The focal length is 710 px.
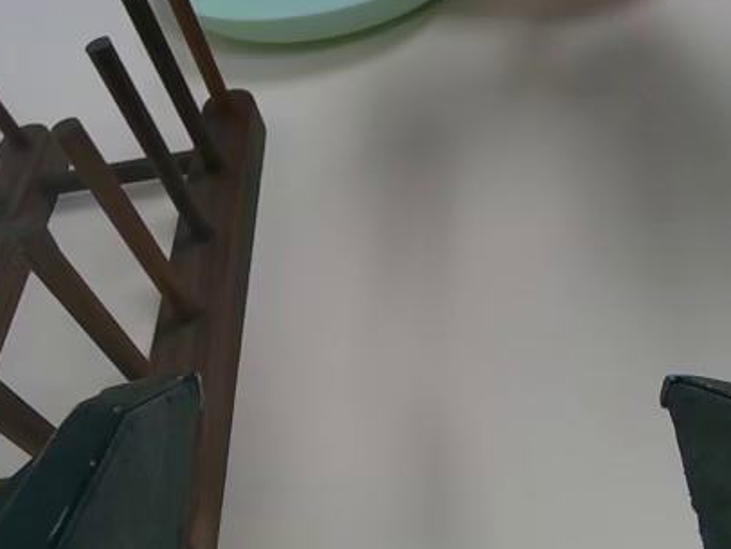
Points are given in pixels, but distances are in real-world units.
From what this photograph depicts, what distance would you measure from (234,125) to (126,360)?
13.0 cm

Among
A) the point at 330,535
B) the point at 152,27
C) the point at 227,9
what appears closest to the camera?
the point at 330,535

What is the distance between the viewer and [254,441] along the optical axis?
0.205m

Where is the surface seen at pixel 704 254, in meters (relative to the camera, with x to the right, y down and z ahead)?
(0.103, -0.006, 0.215)

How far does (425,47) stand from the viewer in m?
0.311

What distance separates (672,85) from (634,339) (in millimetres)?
115

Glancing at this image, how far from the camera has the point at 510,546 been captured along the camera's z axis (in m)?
0.171

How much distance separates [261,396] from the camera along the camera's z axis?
0.704 feet

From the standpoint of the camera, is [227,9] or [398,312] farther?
[227,9]

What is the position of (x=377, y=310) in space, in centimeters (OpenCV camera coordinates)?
(0.4, 1.2, 22.7)

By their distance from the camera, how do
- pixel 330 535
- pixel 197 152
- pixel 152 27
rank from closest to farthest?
pixel 330 535
pixel 152 27
pixel 197 152

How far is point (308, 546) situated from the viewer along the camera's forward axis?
18.1 centimetres

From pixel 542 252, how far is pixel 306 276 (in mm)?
78

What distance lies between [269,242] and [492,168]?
83 mm

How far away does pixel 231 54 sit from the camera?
34.0 centimetres

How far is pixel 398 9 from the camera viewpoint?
324mm

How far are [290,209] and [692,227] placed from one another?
0.136 meters

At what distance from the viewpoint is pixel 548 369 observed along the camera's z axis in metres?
0.201

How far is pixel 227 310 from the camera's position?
0.224 metres

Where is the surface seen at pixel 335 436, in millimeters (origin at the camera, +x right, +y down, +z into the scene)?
(-8, 46, 201)

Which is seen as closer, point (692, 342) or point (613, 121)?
point (692, 342)
